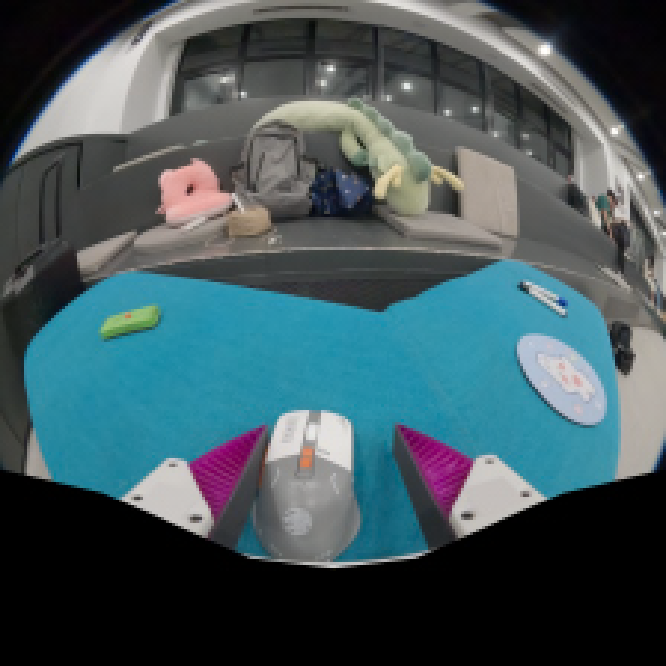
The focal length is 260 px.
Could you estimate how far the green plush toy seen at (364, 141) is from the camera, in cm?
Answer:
approx. 87.4 centimeters
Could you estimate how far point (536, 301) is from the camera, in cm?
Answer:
approx. 45.2 centimeters
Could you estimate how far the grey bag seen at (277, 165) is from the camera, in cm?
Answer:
approx. 84.4 centimeters
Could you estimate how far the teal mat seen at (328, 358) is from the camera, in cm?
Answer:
approx. 28.9 centimeters
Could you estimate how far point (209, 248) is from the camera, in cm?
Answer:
approx. 65.5 centimeters
